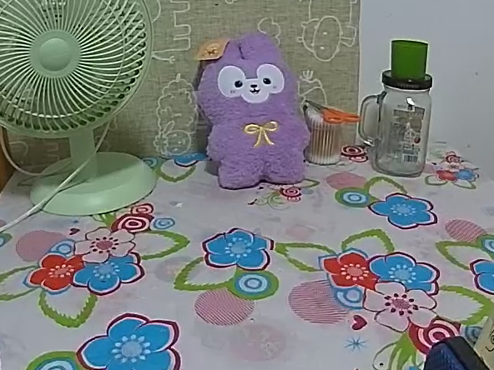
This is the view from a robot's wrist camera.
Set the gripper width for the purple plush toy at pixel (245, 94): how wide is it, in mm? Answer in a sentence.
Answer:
The purple plush toy at pixel (245, 94) is roughly 123 mm across.
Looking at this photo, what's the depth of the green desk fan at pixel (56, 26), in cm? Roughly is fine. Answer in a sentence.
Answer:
The z-distance from the camera to the green desk fan at pixel (56, 26) is 50 cm.
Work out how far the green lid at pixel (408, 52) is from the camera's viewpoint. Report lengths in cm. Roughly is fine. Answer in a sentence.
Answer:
The green lid at pixel (408, 52) lies at roughly 63 cm from the camera.
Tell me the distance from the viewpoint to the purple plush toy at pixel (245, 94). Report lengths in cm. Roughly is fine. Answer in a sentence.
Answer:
The camera sees the purple plush toy at pixel (245, 94) at a depth of 67 cm.
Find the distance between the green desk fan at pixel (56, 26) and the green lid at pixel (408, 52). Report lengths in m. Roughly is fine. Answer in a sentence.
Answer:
A straight line from the green desk fan at pixel (56, 26) to the green lid at pixel (408, 52) would be 0.45 m long.
